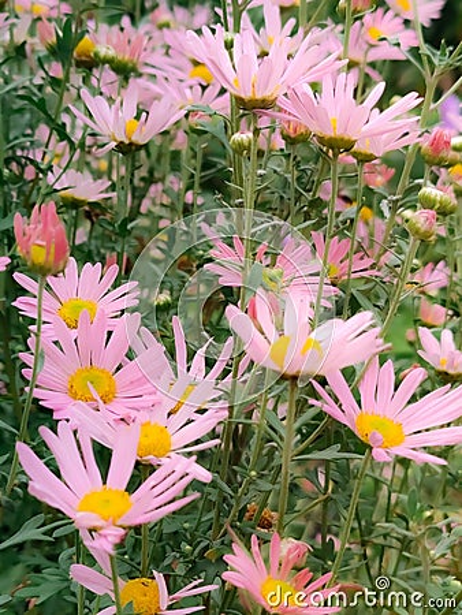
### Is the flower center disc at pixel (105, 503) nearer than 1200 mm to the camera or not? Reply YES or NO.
YES

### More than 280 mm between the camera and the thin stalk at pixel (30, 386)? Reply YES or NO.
YES

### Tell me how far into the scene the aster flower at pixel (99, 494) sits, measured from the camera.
Approximately 512 mm

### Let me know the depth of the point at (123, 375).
Approximately 576 mm

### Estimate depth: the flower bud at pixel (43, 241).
Approximately 525 mm

